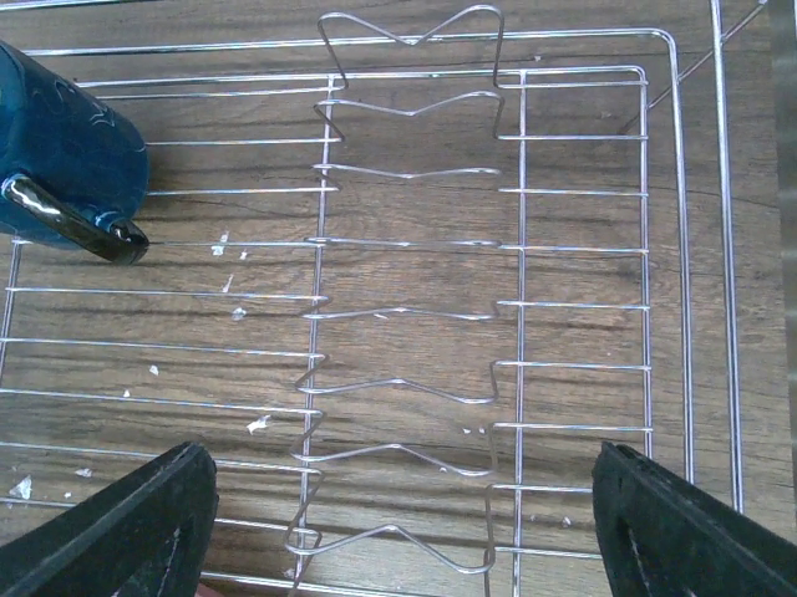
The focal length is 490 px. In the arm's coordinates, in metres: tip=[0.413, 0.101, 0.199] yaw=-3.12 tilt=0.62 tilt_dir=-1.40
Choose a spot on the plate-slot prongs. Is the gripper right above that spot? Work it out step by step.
Plate-slot prongs: at (405, 312)
Going straight down, the gripper lands at: (438, 415)
Gap right in the picture ~ -0.019 m
Gap up in the picture ~ 0.058 m
Picture right, in the arm's axes = (cos(yaw), sin(yaw)) = (cos(-3.12), sin(-3.12)) = (-1.000, -0.022)
Picture up, in the arm's axes = (-sin(yaw), cos(yaw)) = (0.022, -1.000)
Move = gap right * picture right + gap up * picture up = -0.019 * (-1.000, -0.022) + 0.058 * (0.022, -1.000) = (0.020, -0.058) m
New position = tip + move = (0.413, 0.101) + (0.020, -0.058) = (0.433, 0.043) m
Distance to move = sqrt(0.020**2 + (-0.058)**2) = 0.061 m
Lined up (within 0.02 m)? 0.061 >= 0.02, so no
